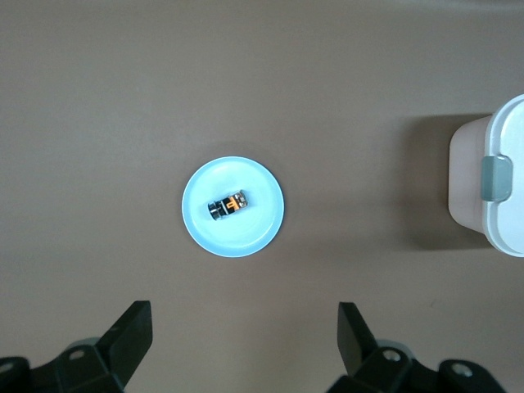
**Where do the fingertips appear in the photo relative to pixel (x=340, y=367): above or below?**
above

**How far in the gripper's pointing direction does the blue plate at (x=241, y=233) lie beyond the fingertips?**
17.1 inches

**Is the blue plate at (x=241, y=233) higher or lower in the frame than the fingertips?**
higher

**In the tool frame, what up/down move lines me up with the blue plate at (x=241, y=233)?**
down: 1.6 inches

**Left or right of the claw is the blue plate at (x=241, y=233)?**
left

